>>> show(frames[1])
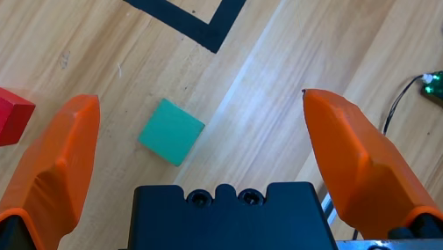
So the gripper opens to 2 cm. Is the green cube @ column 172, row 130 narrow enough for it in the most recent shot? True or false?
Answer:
false
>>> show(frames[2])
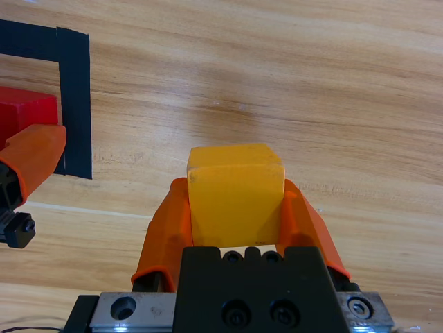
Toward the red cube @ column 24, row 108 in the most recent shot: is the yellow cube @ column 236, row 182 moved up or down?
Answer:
up
